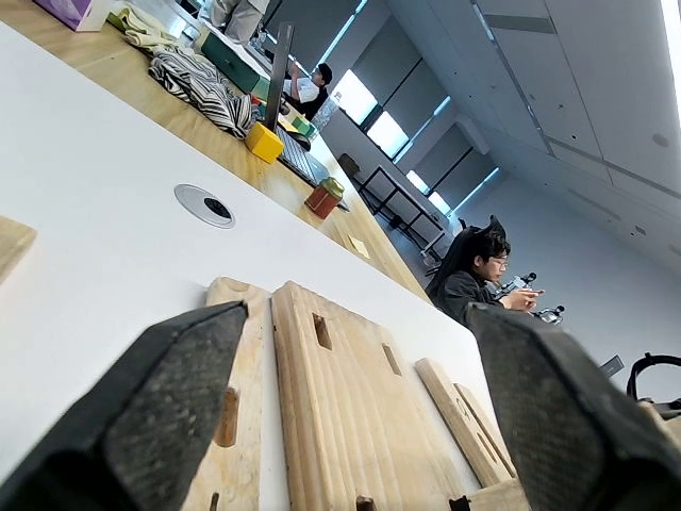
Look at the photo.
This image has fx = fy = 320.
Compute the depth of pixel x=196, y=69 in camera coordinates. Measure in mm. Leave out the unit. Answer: 567
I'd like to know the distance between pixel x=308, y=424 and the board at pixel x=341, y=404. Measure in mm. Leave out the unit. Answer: 27
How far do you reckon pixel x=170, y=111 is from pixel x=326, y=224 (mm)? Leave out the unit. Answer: 288
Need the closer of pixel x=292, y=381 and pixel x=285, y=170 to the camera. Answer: pixel x=292, y=381
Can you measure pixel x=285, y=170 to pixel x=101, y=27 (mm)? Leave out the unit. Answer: 349
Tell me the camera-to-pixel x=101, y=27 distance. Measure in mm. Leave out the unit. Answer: 491
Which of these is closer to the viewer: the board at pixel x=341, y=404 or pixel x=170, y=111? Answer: board at pixel x=341, y=404
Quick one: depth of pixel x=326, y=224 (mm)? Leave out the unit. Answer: 607
